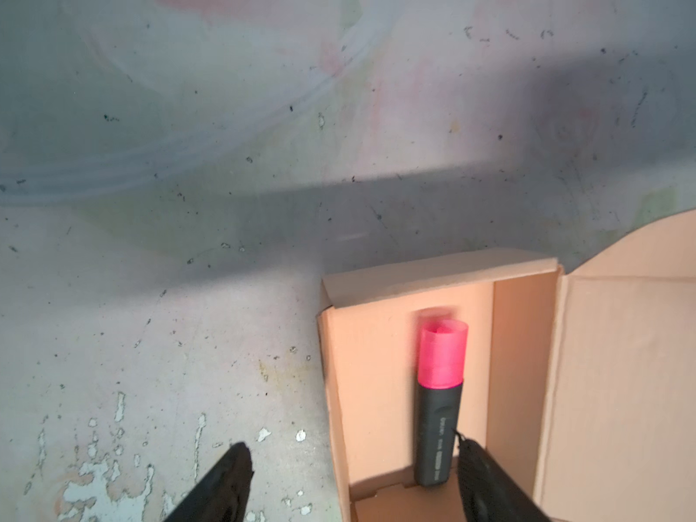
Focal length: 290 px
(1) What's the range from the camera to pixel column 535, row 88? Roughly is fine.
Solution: approximately 20 cm
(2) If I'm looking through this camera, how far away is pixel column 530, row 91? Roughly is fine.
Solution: approximately 20 cm
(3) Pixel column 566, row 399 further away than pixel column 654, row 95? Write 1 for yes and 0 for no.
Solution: 0
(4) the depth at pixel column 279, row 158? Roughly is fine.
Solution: approximately 18 cm
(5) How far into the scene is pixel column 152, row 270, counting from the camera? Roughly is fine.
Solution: approximately 17 cm
